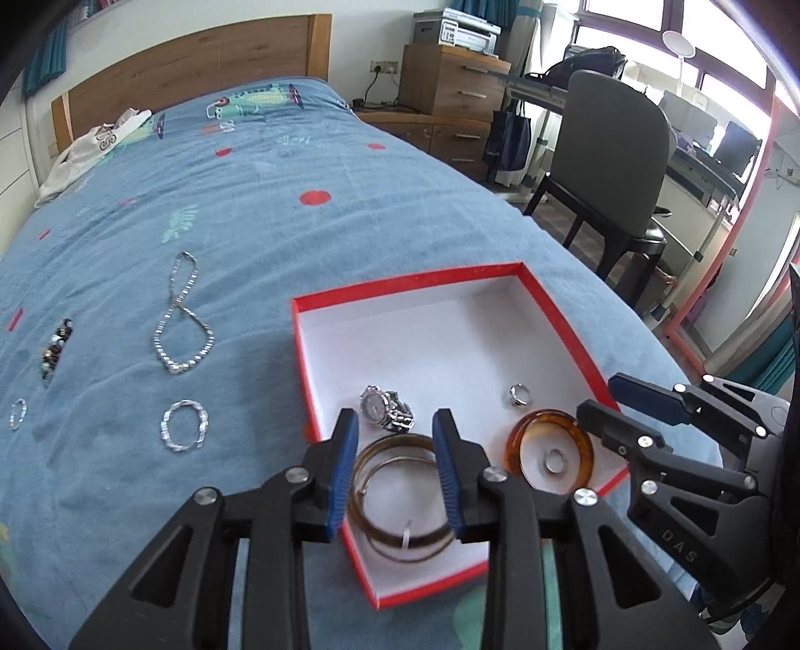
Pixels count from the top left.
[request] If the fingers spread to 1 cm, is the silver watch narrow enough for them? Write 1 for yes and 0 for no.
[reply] 0
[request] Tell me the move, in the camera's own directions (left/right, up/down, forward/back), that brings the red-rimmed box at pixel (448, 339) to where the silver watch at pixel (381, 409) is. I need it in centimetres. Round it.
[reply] left 5, down 5, back 5
